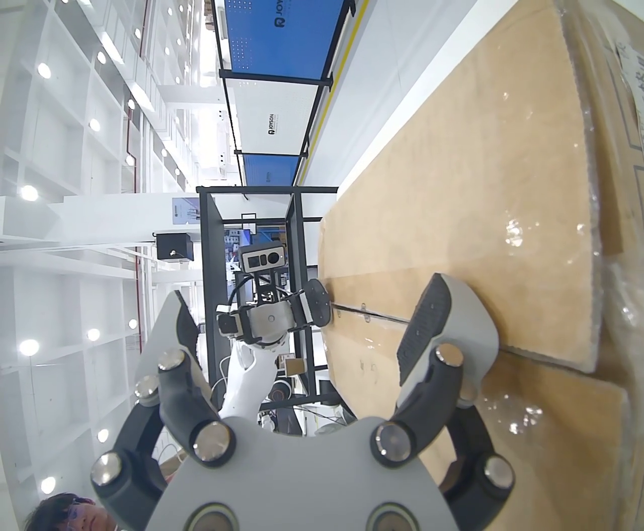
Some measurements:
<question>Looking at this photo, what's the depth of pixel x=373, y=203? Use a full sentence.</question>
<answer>The range from the camera to pixel x=373, y=203 is 169 millimeters.</answer>
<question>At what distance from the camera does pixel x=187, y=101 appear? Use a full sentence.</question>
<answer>The camera sees pixel x=187, y=101 at a depth of 4339 millimeters.</answer>
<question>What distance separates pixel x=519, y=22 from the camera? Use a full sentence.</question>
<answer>The camera's distance to pixel x=519, y=22 comes out to 67 millimeters.</answer>
